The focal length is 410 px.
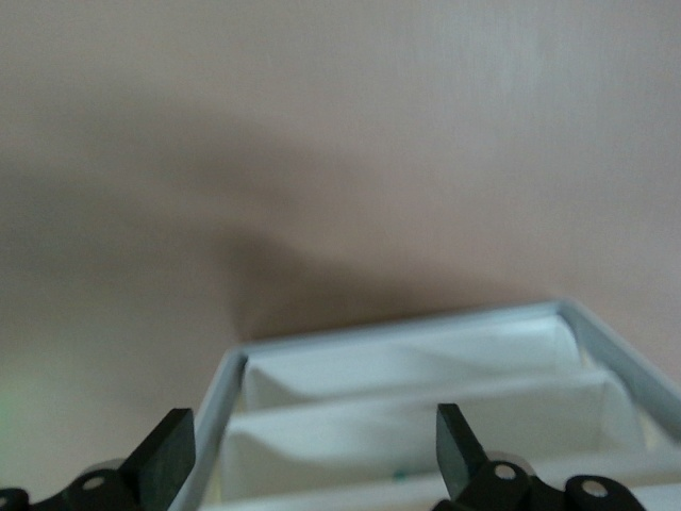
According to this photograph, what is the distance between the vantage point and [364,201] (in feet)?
0.98

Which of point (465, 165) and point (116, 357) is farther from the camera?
point (116, 357)

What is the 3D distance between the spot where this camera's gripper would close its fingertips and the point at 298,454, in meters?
0.13

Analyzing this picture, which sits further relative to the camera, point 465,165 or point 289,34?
point 465,165

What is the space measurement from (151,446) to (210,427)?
14.9cm

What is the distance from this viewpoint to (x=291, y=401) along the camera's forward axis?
33.6 cm

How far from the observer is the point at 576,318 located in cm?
29.9

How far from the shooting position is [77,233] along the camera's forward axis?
1.024 ft

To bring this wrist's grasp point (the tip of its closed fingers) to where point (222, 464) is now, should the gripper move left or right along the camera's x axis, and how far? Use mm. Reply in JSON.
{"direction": "left", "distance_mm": 64}

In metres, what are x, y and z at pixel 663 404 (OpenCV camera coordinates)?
(0.170, 0.077, 0.218)

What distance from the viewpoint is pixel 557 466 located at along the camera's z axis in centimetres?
21.0

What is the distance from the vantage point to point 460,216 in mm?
303

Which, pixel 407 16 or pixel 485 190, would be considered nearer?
pixel 407 16

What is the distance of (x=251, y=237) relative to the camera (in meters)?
0.31

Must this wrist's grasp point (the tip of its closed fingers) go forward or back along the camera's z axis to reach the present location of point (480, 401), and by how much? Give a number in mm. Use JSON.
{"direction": "forward", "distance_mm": 92}

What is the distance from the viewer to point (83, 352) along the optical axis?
0.35 m

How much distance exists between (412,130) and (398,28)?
6.3 cm

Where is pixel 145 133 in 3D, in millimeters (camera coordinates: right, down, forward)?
(-137, -88, 283)

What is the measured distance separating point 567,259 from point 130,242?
0.34 m

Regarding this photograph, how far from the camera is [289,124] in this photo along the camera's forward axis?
11.01 inches

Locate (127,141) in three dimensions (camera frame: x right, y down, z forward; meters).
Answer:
(-0.151, -0.083, 0.285)

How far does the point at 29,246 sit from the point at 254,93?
21.5 centimetres

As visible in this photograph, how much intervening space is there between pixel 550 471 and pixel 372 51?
0.26 meters

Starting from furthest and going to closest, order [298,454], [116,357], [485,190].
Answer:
[116,357] → [485,190] → [298,454]

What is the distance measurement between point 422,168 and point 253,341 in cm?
19.5

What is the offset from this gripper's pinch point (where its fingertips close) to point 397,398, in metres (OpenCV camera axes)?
(0.044, 0.026, 0.097)

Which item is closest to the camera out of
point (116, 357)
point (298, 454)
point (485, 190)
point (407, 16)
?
point (407, 16)
